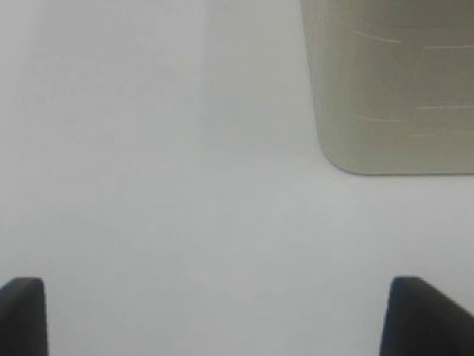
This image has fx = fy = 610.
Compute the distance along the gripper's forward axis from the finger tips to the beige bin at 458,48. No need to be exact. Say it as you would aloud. two hundred five millimetres
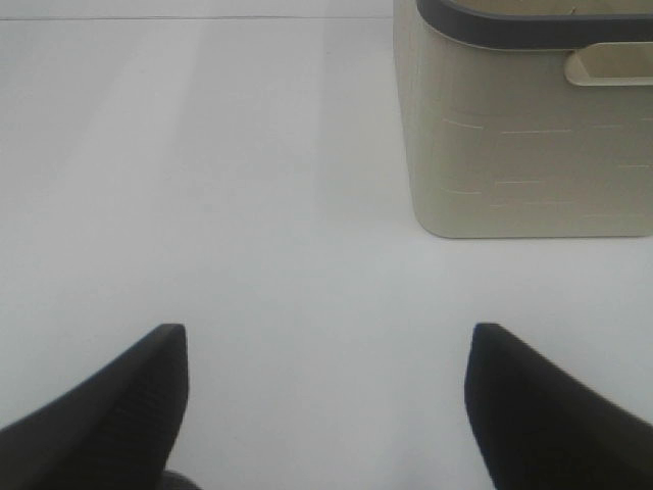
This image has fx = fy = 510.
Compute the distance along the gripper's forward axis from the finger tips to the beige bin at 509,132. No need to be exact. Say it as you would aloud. two hundred six millimetres
